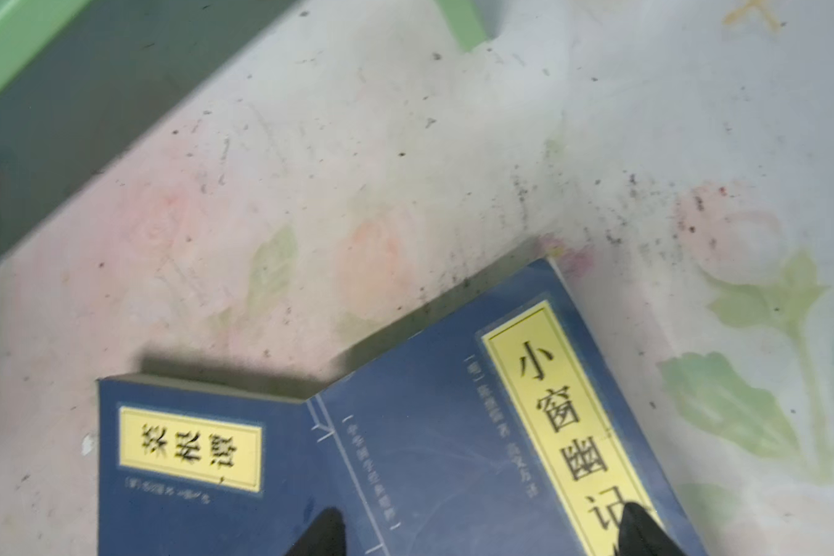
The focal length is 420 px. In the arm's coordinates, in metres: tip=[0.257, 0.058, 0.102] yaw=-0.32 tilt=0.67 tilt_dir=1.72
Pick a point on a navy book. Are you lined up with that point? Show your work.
Navy book: pixel (450, 447)
Going straight down, the gripper lands at: (533, 448)
Offset right in the picture ≈ -0.034 m
Offset up in the picture ≈ -0.002 m
Picture right, in the arm's axes = (cos(yaw), sin(yaw)) = (cos(-0.32), sin(-0.32)) = (0.949, -0.315)
Picture up, in the arm's axes = (-sin(yaw), cos(yaw)) = (0.315, 0.949)
Move = offset right * picture right + offset up * picture up = -0.034 * (0.949, -0.315) + (-0.002) * (0.315, 0.949) = (-0.033, 0.009) m
Goal = tip + move = (0.257, 0.058) + (-0.033, 0.009) = (0.224, 0.067) m
Length of the move = sqrt((-0.033)^2 + 0.009^2) = 0.034 m
Lined up (within 0.02 m)? 0.034 >= 0.02, so no
